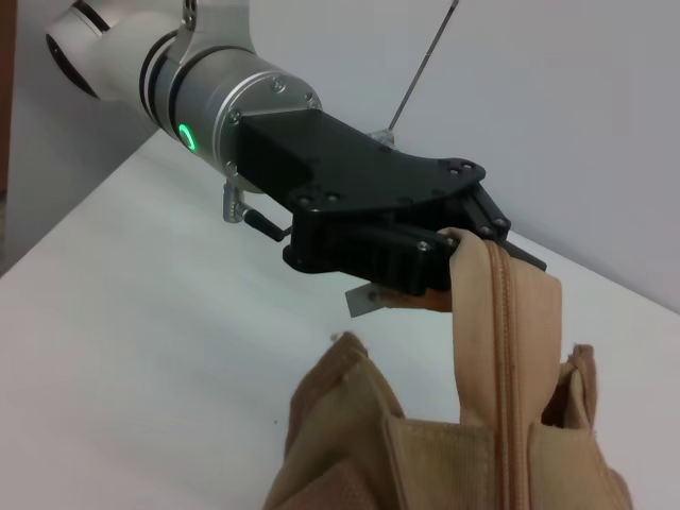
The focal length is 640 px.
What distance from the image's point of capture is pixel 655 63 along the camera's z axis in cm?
59.2

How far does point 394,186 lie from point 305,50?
474mm

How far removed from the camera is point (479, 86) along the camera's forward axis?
645 mm

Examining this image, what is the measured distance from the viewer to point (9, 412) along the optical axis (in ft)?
1.144

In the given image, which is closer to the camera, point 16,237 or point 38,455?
point 38,455

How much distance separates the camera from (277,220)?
1.787 ft

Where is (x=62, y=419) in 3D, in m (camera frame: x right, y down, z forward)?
(-0.157, 0.090, 0.358)

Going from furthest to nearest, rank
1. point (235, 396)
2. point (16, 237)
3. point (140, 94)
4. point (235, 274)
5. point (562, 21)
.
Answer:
point (16, 237) > point (562, 21) > point (235, 274) > point (235, 396) > point (140, 94)

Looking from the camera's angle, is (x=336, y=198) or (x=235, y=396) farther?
(x=235, y=396)

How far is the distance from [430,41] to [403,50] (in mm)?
28

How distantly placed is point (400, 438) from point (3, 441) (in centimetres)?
25.9

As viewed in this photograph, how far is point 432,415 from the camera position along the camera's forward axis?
46.3 cm

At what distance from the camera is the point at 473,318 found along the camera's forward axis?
190mm

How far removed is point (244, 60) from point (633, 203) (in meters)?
0.510

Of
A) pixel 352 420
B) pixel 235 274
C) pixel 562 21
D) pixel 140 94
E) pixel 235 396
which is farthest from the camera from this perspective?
pixel 562 21

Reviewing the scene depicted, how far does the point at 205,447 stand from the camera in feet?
1.245

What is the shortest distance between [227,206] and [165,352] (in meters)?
0.133

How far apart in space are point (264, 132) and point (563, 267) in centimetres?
49.0

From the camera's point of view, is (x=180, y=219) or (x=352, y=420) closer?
(x=352, y=420)

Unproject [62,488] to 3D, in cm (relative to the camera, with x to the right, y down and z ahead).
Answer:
(-14.6, 11.9, 33.2)

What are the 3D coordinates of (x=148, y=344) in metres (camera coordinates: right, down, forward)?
(-0.127, 0.056, 0.413)

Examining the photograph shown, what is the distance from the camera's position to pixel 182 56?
0.300 metres

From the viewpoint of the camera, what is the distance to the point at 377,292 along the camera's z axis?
0.760ft
